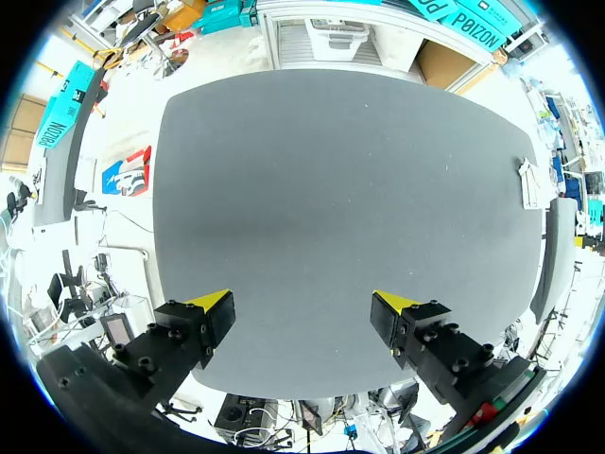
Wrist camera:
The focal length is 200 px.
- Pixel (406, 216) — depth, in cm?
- 31.8cm
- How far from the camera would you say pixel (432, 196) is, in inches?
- 12.4in
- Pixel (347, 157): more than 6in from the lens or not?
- Yes
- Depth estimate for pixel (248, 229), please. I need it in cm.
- 32.1cm
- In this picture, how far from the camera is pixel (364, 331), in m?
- 0.325m
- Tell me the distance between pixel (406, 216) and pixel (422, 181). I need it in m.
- 0.076m
